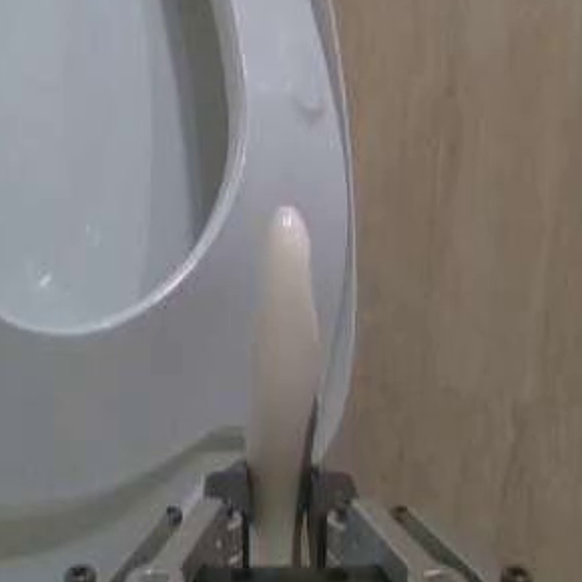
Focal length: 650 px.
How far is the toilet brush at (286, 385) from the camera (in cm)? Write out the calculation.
Real span ≈ 2.0 cm
Endpoints: (251, 383), (319, 388)
Apparent span = √((319 - 251)² + (388 - 383)²) = 68 px
Distance from the camera = focal length × real span / apparent span = 650 × 2.0 / 68 = 19.1 cm
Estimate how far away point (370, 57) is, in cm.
80.3
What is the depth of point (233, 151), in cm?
34.9
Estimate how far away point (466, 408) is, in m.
0.67
